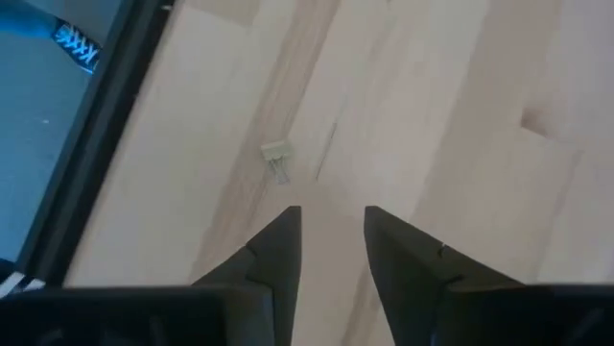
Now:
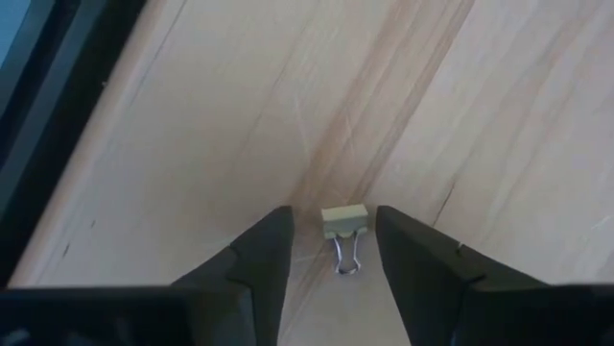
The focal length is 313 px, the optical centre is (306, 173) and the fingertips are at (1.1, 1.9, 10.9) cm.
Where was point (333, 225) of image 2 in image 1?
[269, 153]
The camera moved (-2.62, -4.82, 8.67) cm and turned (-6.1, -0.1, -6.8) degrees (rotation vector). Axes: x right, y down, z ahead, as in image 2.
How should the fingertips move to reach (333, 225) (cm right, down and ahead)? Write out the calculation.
In image 1: (269, 153)
Lens distortion: small
Corrected for the turn = (269, 153) rotated by (6.1, 0.1, 6.8) degrees = (274, 115)
Disparity in y = 115 - 225 = -110 px
Pixels from centre = 115 - 173 = -58 px
Depth = (focal length · move down - pixels from centre · move ahead) / disparity = (313 · (-4.82) - (-58) · 8.67) / (-110) = (-1508.66 - (-502.86)) / (-110) = -1005.8 / (-110) = 9.1 cm
Right of the camera = (x - centre x) · depth / focal length = (333 - 306) · 9.1 / 313 = 0.8 cm
Down from the camera = (y - centre y) · depth / focal length = (225 - 173) · 9.1 / 313 = 1.5 cm
Offset = (right, down, depth) - fingertips = (0.8, 1.5, 9.1) - (1.1, 1.9, 10.9) = (-0.3, -0.4, -1.8) cm
Between the fingers? yes
